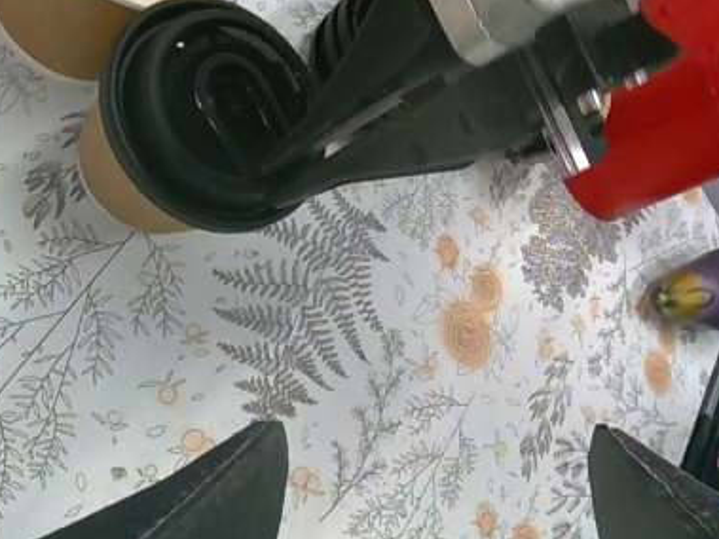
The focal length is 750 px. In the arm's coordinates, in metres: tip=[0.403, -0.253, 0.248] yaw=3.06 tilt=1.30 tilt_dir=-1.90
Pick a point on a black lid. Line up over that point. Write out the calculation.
Black lid: pixel (203, 88)
Spot straight below the gripper: (83, 524)
Error right in the image: about -0.016 m, ignoring height (the point only appears right of the landing spot because of the viewpoint)
Error up in the image: about 0.143 m
Image right, in the arm's axes = (cos(yaw), sin(yaw)) = (cos(3.06), sin(3.06)) = (-0.997, 0.082)
Image up, in the arm's axes = (-sin(yaw), cos(yaw)) = (-0.082, -0.997)
Move = error right * image right + error up * image up = -0.016 * (-0.997, 0.082) + 0.143 * (-0.082, -0.997) = (0.004, -0.144) m
Goal = tip + move = (0.403, -0.253) + (0.004, -0.144) = (0.407, -0.397) m
Length of the move = sqrt(0.004^2 + (-0.144)^2) = 0.144 m
Lined up before the move (within 0.02 m)? 0.144 >= 0.02, so no
